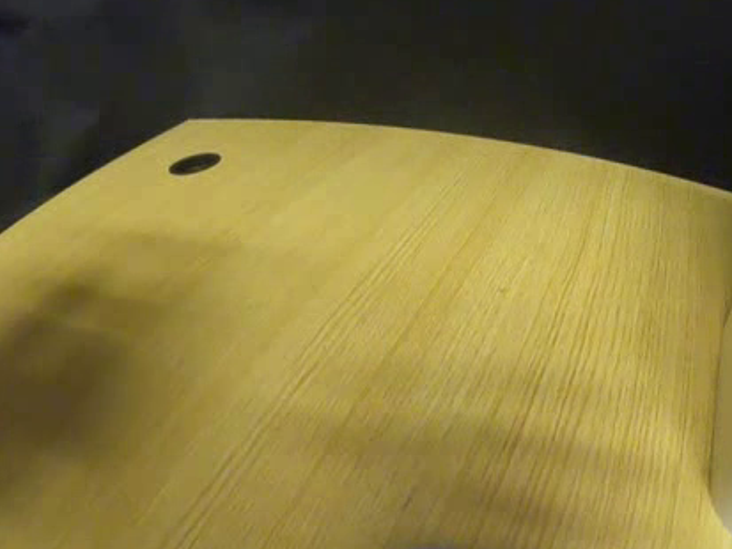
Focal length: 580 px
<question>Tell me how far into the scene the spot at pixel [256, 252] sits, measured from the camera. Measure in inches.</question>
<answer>16.4 inches</answer>
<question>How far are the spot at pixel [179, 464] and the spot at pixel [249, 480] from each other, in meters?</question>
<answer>0.040 meters</answer>
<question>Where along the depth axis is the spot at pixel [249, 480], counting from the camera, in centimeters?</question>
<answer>24.4 centimeters</answer>
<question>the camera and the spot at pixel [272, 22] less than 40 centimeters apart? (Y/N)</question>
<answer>N</answer>
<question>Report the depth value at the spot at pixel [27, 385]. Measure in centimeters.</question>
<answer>32.3 centimeters</answer>
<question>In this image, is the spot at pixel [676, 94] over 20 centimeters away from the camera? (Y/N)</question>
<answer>Y</answer>
